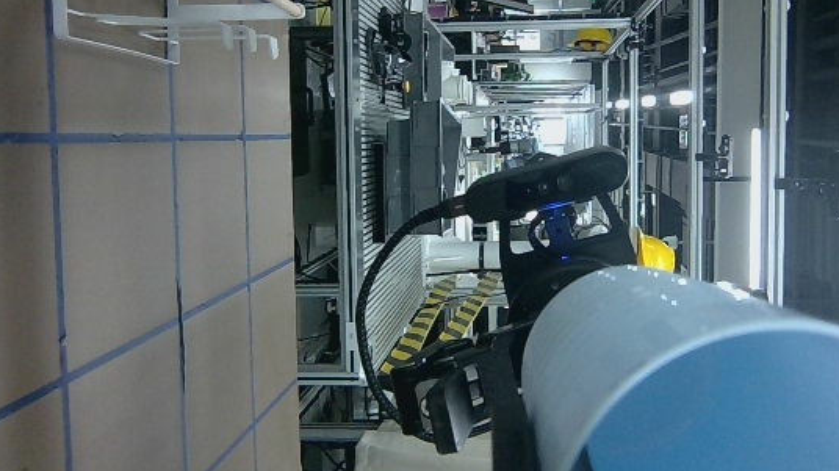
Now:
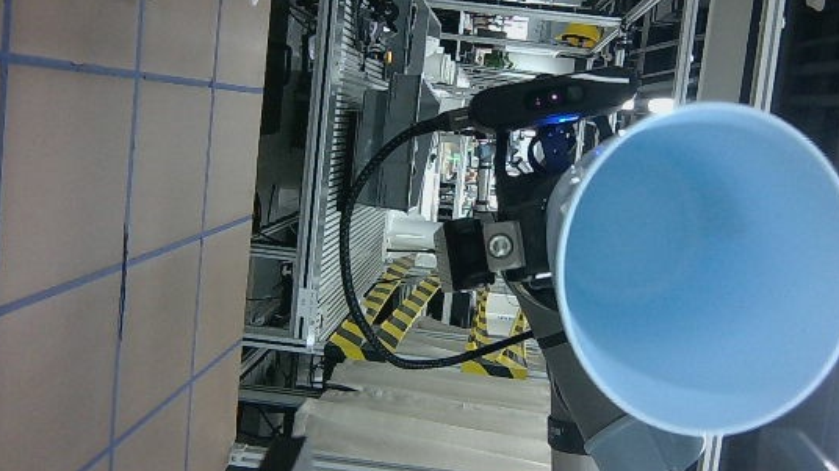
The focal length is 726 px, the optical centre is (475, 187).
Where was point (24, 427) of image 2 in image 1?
out of view
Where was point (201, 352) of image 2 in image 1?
[260, 395]
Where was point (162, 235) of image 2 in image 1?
[212, 286]
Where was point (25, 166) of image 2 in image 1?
[82, 237]
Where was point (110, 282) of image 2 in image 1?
[169, 336]
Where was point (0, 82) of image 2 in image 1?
[52, 161]
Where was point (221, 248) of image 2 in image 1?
[267, 292]
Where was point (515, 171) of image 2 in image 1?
moved
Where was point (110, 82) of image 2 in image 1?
[149, 148]
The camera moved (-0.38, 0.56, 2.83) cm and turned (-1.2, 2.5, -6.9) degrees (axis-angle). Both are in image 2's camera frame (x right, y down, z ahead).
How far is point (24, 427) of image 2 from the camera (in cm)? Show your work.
Same point in image 1: out of view, so can't triangulate
Estimated depth ≈ 74.6 cm
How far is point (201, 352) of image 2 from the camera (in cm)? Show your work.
Same point in image 1: (260, 395)
Lens distortion: small
With the camera's turn undone = (260, 395) rotated by (1.2, -2.5, 6.9) degrees = (204, 352)
Disparity in x = 204 − 201 = 3 px, too small to triangulate
Estimated depth ≈ 120.4 cm
